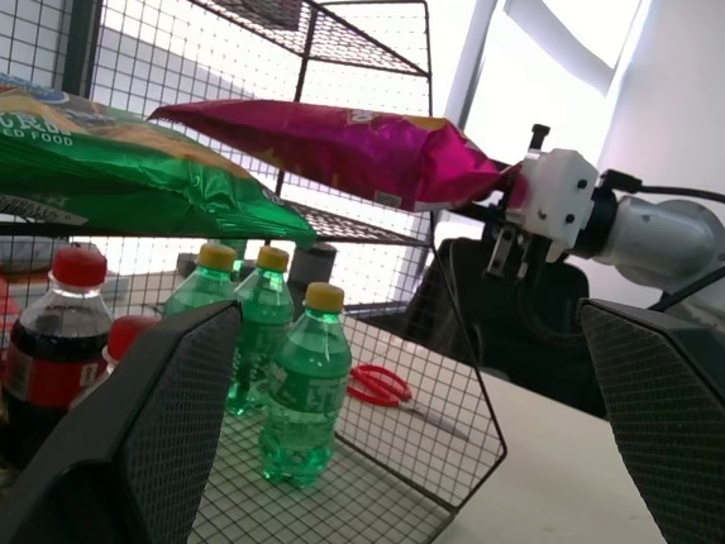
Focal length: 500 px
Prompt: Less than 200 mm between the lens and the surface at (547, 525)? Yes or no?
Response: No

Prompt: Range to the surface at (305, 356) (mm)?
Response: 362 mm

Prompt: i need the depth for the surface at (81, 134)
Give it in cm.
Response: 14.8 cm

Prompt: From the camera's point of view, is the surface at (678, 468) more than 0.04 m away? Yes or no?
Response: Yes

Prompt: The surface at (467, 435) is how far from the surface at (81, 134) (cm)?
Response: 49.6 cm

